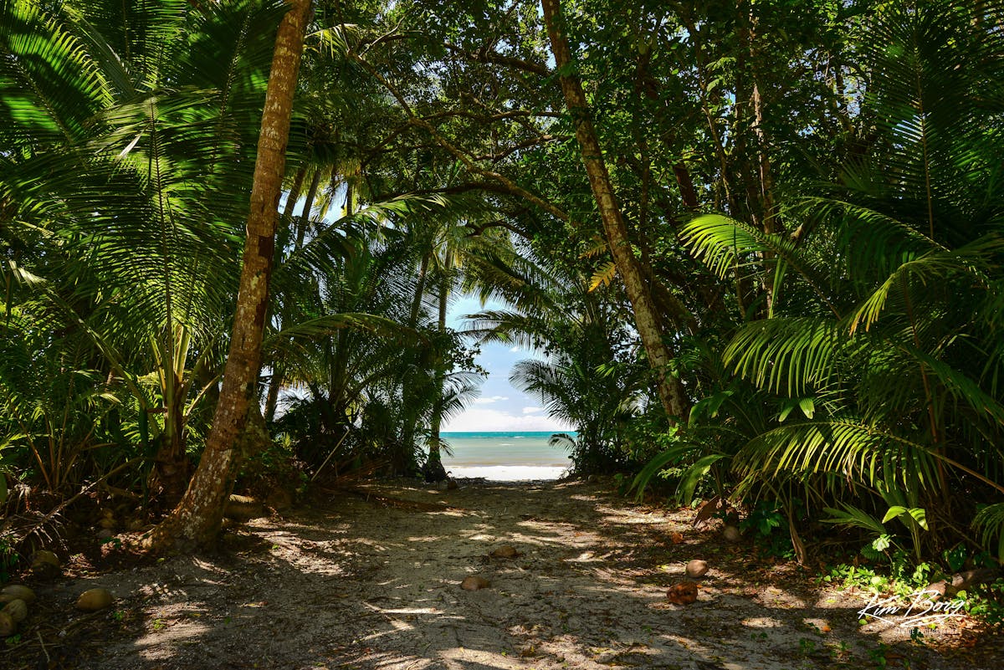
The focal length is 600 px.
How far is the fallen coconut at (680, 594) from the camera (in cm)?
358.8
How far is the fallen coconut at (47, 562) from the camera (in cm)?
372.9
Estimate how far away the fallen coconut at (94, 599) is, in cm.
336.5
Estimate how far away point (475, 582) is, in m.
3.914
